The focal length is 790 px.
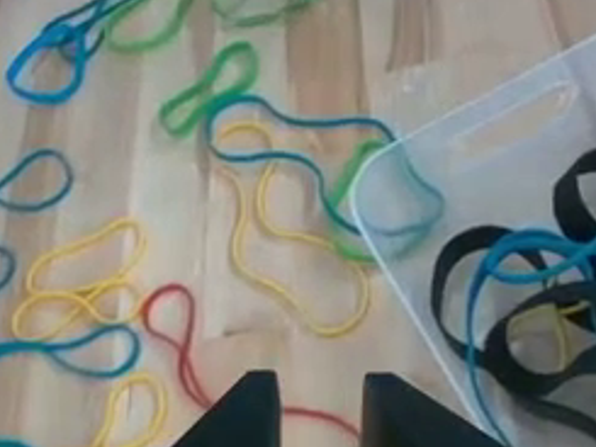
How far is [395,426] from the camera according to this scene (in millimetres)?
89

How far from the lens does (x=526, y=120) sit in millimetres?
382

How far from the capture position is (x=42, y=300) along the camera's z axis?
40.4 centimetres

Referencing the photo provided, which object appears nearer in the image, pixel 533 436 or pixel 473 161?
pixel 533 436

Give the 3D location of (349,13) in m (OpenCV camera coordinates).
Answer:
(0.028, -0.118, 0.457)

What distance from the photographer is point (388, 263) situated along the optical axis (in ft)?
1.18

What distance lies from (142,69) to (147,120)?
4.2 centimetres

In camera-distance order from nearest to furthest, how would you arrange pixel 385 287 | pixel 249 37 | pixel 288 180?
pixel 385 287 < pixel 288 180 < pixel 249 37

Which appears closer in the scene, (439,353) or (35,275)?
(439,353)

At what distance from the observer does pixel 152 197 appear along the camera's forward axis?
1.383 feet

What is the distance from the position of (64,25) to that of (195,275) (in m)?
0.23

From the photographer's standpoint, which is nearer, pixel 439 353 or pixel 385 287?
pixel 439 353

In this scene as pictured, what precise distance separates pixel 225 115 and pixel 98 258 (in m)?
0.10

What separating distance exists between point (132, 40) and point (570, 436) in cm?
34.8

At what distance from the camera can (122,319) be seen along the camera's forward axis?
38.2cm

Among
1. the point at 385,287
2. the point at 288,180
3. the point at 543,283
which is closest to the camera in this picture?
the point at 543,283

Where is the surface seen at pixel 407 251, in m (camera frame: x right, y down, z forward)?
(0.049, 0.013, 0.361)

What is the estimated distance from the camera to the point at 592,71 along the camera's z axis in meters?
0.39

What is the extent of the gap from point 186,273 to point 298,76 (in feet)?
0.42

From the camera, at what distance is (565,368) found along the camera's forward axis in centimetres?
28.0

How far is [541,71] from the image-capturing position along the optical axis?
396 mm

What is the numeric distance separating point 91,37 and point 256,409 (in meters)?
0.46

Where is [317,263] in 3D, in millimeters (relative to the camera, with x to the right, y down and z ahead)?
(9, 19, 371)
